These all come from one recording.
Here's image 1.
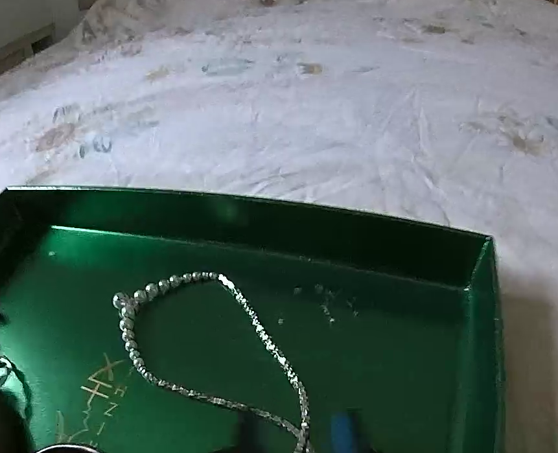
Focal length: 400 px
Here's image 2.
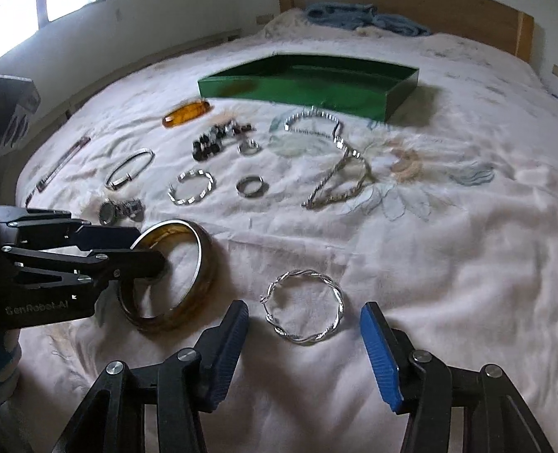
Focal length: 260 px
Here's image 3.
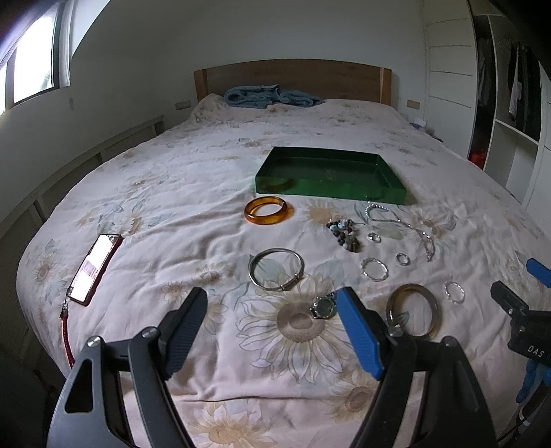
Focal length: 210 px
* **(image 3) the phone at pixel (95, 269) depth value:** 27.9 centimetres
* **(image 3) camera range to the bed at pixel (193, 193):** 43.2 centimetres
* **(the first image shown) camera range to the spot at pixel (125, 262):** 20.3 centimetres
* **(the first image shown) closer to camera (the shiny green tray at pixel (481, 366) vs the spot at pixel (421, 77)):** the shiny green tray at pixel (481, 366)
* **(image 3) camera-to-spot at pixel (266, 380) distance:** 16.8 centimetres
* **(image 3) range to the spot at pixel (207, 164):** 56.6 centimetres
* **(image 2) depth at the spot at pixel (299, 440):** 7.7 centimetres
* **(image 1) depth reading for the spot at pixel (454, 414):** 12.4 centimetres
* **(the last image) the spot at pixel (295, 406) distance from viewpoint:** 14.4 centimetres
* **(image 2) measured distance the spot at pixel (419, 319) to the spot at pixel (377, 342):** 3.8 centimetres
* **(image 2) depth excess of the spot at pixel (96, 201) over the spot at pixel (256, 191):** 4.0 centimetres
